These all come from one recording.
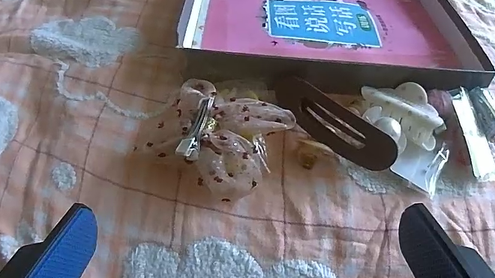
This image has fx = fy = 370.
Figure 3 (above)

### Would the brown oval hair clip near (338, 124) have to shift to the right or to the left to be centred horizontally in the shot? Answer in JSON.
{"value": "left"}

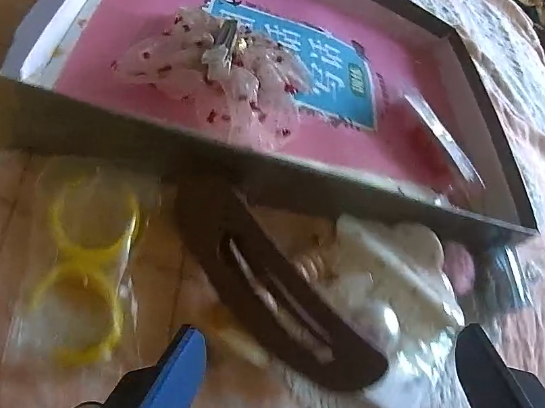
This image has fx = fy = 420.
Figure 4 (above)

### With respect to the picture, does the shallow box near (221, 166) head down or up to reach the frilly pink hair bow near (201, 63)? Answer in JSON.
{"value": "up"}

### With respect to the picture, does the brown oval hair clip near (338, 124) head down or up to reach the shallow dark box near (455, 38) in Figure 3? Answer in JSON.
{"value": "up"}

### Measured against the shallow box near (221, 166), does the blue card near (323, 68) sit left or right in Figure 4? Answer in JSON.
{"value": "right"}

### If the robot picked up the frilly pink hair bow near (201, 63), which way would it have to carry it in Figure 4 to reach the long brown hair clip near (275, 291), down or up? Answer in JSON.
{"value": "down"}

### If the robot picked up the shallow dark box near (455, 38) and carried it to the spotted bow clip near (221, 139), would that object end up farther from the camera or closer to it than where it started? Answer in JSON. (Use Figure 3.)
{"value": "closer"}

